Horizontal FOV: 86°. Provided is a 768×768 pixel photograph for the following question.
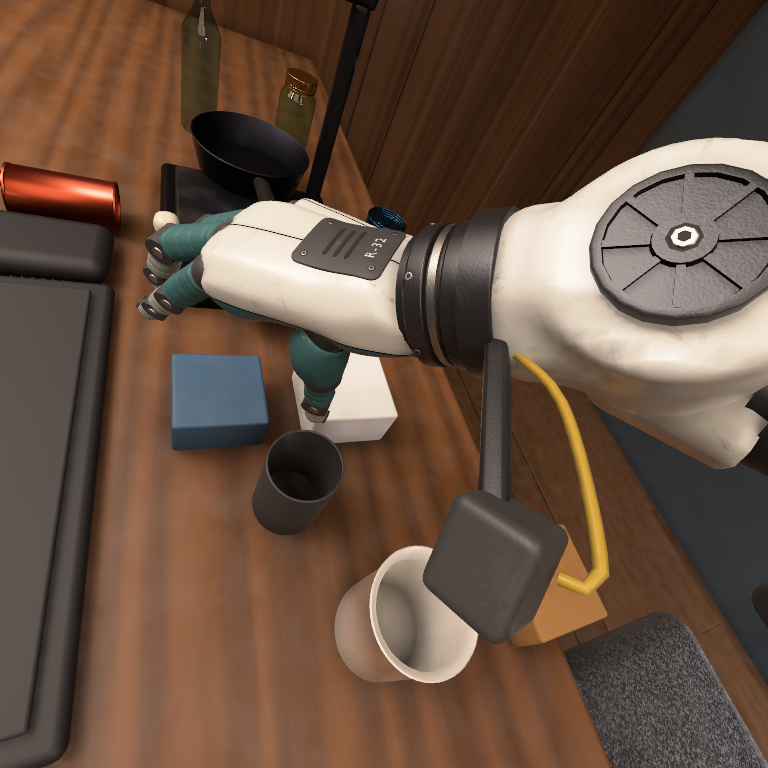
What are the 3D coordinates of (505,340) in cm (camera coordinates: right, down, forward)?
(4.1, -1.5, 13.7)

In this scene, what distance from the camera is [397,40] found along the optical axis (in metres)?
1.246

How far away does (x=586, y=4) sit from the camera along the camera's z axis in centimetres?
130.1

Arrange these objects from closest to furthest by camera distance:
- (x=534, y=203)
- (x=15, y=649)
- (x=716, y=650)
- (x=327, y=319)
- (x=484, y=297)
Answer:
(x=484, y=297) → (x=327, y=319) → (x=15, y=649) → (x=716, y=650) → (x=534, y=203)

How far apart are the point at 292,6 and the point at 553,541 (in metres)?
1.513

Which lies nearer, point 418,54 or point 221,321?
point 221,321

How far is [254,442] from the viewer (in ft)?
1.446

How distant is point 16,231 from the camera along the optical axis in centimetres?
45.3

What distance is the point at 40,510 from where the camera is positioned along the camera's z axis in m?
0.324

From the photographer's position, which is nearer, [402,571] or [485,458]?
[485,458]

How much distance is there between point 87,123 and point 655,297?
0.882 meters

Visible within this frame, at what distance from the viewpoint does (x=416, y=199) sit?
1729mm

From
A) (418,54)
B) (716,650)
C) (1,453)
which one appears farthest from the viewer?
(716,650)

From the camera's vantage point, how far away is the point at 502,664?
1.351 ft

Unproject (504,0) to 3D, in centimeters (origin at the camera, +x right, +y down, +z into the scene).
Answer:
(36.5, -116.3, 123.5)

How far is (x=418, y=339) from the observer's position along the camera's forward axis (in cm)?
15.7

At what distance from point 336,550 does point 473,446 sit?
245mm

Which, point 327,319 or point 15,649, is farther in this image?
point 15,649

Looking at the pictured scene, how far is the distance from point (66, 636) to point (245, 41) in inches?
55.19

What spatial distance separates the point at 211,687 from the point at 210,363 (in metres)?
0.286

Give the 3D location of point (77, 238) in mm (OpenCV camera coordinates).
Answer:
(-360, -171, 479)

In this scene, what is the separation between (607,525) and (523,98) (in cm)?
165.6

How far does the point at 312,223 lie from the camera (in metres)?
0.182
